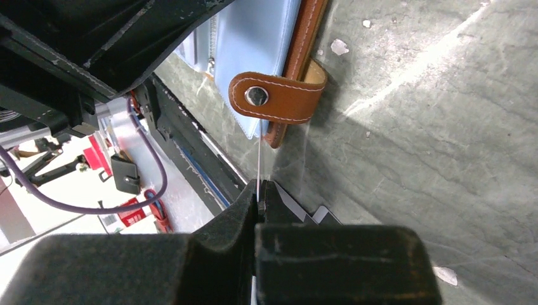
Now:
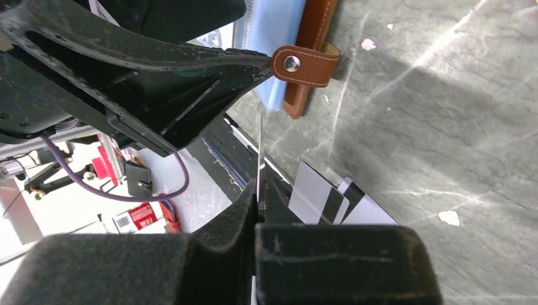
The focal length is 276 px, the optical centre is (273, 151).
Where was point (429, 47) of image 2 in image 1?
[420, 56]
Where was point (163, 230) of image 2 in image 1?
[154, 227]
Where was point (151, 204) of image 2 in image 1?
[139, 200]
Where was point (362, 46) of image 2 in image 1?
[332, 49]
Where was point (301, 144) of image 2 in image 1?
[271, 161]
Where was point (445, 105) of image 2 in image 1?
[442, 138]
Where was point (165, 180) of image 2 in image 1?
[151, 176]
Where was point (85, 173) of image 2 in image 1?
[78, 164]
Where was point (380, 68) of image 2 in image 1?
[355, 80]
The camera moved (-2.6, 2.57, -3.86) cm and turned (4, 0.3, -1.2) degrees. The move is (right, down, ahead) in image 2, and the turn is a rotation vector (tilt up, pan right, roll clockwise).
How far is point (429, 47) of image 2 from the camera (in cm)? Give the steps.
Same point in image 1: (420, 56)
Lens distortion: small
Corrected for the turn = (420, 56) rotated by (-4, -0.3, 1.2) degrees = (417, 80)
Shift in y = 80 - 47 = 33 px
Pixels from centre = 80 - 151 = -71 px
Depth = (focal length * move down - pixels from centre * move ahead) / shift = (276 * 2.57 - (-71) * (-3.86)) / 33 = (709.32 - 274.06) / 33 = 435.26 / 33 = 13.2 cm
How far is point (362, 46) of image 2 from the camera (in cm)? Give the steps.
Same point in image 1: (332, 49)
Lens distortion: small
Corrected for the turn = (332, 49) rotated by (-4, -0.3, 1.2) degrees = (331, 72)
Shift in x = 331 - 362 = -31 px
Pixels from centre = 331 - 273 = 58 px
Depth = (focal length * move right - pixels from centre * move ahead) / shift = (276 * (-2.6) - 58 * (-3.86)) / (-31) = (-717.6 - (-223.88)) / (-31) = -493.72 / (-31) = 15.9 cm
